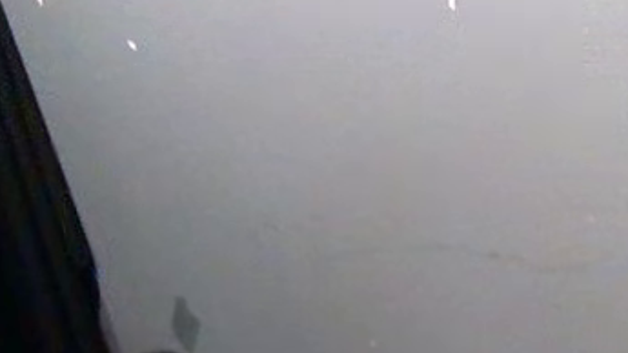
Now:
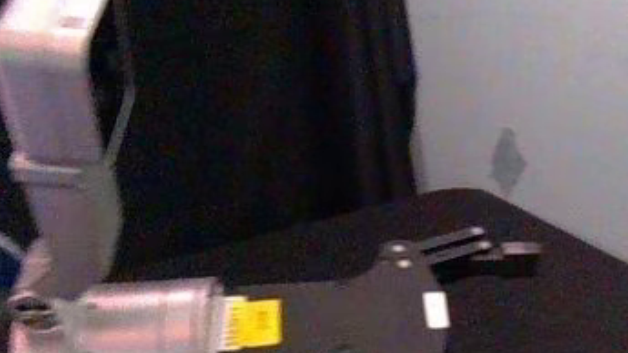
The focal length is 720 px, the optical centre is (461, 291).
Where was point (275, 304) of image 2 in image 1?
out of view
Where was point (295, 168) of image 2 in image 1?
out of view
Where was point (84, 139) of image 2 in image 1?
out of view
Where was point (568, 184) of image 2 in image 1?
[235, 335]
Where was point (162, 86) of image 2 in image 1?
out of view
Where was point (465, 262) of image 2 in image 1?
out of view
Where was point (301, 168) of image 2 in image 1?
out of view
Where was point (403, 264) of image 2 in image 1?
out of view
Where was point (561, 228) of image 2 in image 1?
out of view
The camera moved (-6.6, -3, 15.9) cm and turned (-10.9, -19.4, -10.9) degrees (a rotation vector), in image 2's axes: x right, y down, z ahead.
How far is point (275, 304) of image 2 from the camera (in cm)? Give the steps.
Same point in image 1: out of view, so can't triangulate
Estimated depth ~ 30.8 cm
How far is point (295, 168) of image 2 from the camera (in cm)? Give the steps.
Same point in image 1: out of view, so can't triangulate
Estimated depth ~ 94.0 cm
